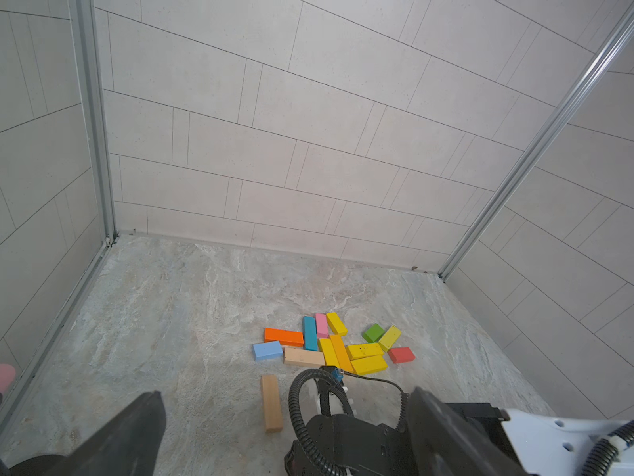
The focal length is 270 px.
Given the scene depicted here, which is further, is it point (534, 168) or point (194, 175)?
point (534, 168)

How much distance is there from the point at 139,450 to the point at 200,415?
40.5cm

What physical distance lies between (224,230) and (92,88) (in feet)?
1.349

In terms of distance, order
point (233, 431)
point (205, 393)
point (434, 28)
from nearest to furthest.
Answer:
point (233, 431), point (205, 393), point (434, 28)

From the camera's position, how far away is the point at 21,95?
34.4cm

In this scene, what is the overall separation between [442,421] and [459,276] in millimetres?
1105

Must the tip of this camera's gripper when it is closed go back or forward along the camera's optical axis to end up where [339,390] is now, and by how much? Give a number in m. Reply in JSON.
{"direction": "forward", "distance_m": 0.162}

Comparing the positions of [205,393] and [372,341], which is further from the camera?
[372,341]

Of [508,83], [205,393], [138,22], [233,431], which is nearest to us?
[233,431]

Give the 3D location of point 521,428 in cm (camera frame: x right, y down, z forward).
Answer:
(15.4, 13.6, 21.5)

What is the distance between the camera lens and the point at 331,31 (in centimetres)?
59.3

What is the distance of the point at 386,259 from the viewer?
3.301 feet

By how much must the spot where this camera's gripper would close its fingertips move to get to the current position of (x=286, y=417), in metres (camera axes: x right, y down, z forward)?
(-0.043, 0.236, 0.351)

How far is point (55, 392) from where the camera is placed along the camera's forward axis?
0.342 meters

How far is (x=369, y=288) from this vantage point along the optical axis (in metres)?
0.835

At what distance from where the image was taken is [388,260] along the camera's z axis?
1012mm

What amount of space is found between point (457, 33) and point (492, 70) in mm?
147

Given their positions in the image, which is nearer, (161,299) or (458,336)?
(161,299)

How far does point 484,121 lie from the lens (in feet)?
2.678

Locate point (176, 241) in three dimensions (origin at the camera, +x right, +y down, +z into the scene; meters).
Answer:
(-0.385, 0.011, 0.686)

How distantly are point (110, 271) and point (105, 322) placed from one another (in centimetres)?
13.5

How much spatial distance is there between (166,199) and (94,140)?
0.189 m

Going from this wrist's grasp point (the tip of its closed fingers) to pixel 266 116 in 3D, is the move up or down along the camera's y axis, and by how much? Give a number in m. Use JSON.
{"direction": "up", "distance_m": 0.326}

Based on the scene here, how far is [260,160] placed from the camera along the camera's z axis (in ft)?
2.258

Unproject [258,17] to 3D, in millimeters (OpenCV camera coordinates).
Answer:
(-119, -412, 541)

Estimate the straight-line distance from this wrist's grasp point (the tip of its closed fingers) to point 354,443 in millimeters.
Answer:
175

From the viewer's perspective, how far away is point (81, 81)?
18.89 inches
